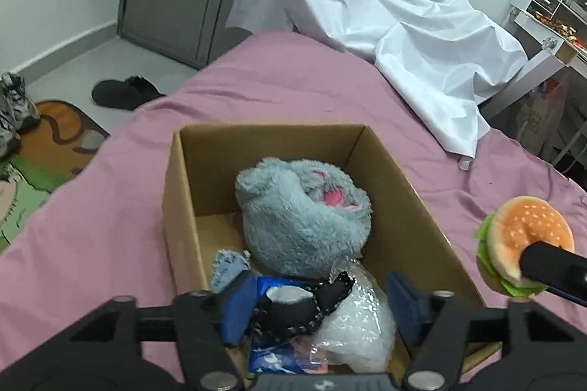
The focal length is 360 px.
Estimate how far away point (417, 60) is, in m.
0.650
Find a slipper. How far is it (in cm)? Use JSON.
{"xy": [129, 93], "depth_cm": 95.3}
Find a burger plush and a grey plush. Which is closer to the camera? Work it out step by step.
Burger plush: at (525, 220), depth ≈ 15.6 cm
Grey plush: at (298, 235), depth ≈ 23.0 cm
Comparison: 15.6 < 23.0
Closer to the camera: burger plush
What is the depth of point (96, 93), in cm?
93.4
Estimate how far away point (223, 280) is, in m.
0.200
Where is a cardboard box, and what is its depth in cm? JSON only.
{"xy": [208, 153], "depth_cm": 24.0}
